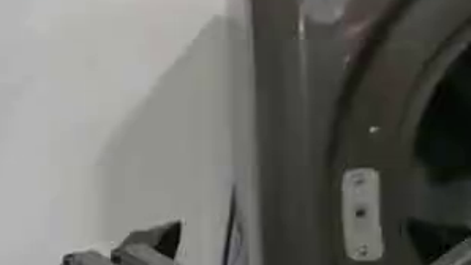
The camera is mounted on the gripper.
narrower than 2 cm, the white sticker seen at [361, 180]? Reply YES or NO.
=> NO
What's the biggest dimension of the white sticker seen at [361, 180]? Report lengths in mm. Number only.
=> 84
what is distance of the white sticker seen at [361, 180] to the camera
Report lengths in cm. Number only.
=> 48.4
